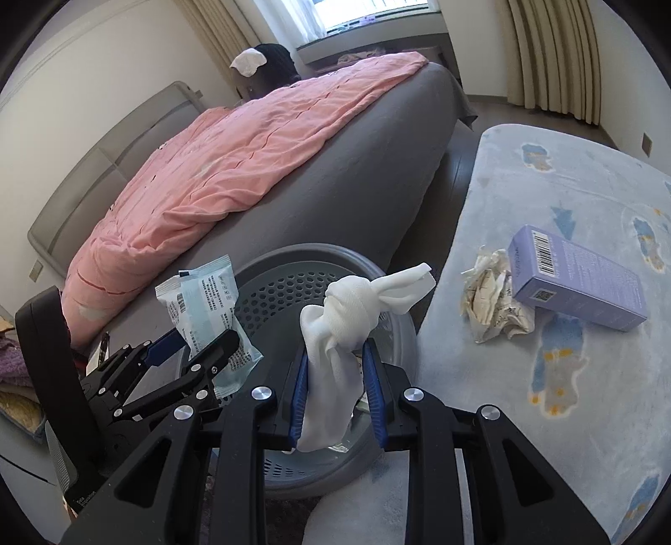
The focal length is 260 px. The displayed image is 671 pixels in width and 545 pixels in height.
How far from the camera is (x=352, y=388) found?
115mm

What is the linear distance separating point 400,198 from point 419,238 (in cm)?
38.1

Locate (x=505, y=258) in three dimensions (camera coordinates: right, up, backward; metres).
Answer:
(0.130, 0.018, -0.168)

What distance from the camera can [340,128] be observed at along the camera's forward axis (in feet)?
1.48

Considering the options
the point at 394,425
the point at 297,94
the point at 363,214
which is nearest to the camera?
the point at 394,425

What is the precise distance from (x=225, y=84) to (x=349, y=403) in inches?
120.63

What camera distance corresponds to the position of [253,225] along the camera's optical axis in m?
0.36

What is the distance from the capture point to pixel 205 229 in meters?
0.37

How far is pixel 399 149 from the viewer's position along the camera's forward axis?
0.51m

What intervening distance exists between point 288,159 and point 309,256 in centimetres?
21.5

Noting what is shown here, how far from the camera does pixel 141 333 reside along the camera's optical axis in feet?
1.03

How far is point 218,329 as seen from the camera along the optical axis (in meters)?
0.17

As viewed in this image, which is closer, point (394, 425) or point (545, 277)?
point (394, 425)

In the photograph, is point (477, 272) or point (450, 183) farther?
point (450, 183)

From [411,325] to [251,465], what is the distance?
0.17 metres

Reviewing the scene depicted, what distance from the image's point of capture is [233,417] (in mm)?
63

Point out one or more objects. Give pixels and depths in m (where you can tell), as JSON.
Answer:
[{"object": "purple box", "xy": [575, 276]}, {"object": "knotted white tissue", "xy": [347, 323], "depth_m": 0.112}, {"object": "light blue patterned cloth", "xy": [545, 176], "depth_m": 0.238}]

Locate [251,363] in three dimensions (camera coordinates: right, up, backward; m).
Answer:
(-0.067, -0.066, -0.190)
